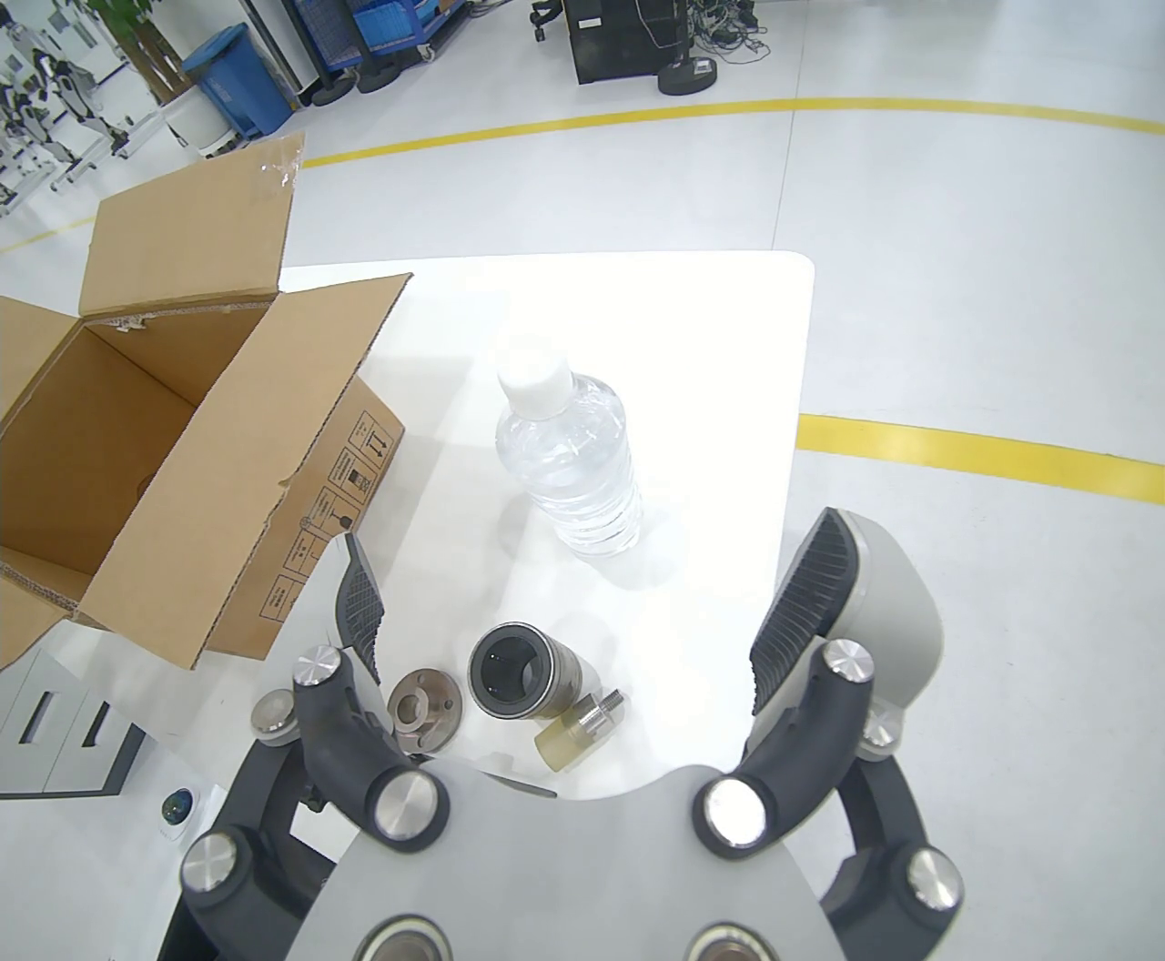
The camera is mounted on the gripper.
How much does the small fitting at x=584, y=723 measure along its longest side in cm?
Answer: ~5.9 cm
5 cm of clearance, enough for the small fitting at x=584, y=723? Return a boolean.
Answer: True
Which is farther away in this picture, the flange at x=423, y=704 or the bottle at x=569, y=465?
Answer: The flange
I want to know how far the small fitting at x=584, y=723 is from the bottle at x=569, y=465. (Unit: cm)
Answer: ~15.7 cm
